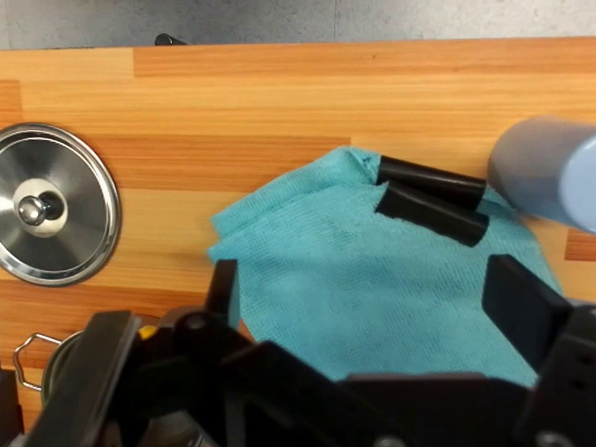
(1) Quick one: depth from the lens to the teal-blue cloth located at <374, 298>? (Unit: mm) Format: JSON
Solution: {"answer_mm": 251}
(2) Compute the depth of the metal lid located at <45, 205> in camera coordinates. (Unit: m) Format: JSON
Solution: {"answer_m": 0.269}
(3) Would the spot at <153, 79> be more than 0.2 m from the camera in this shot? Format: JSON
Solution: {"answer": true}
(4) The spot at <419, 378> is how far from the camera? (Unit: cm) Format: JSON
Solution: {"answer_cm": 9.7}
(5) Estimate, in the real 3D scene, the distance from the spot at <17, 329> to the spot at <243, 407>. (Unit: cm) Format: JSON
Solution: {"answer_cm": 27.0}
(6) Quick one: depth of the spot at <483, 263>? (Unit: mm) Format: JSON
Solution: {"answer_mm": 232}
